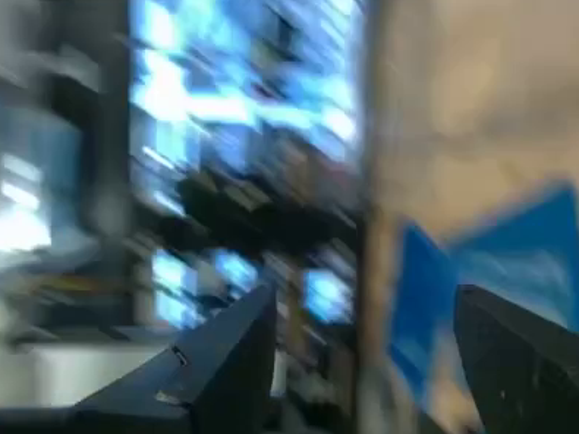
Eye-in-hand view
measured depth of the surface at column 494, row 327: 82 mm
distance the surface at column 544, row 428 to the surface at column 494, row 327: 19 mm
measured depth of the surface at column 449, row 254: 401 mm
